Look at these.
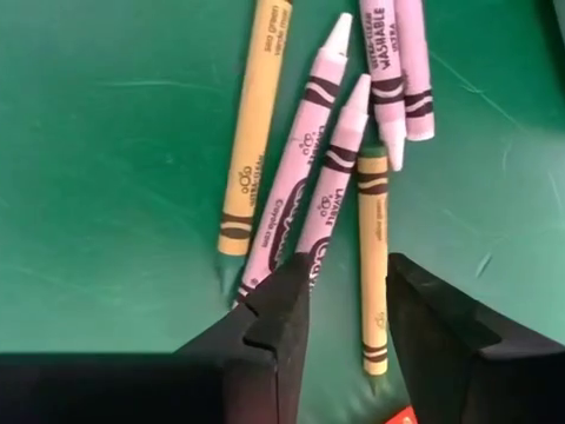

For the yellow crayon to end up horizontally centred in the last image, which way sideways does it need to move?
left

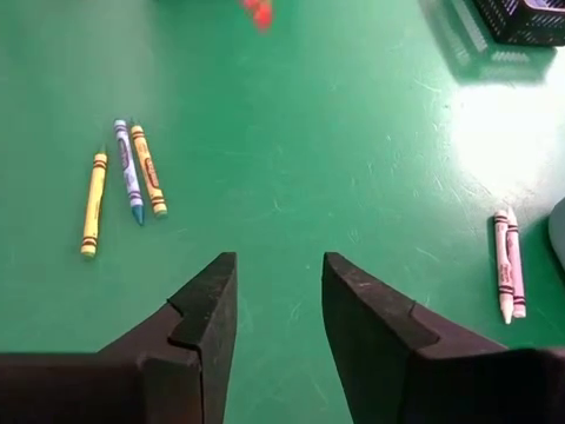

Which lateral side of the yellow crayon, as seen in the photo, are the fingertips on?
right

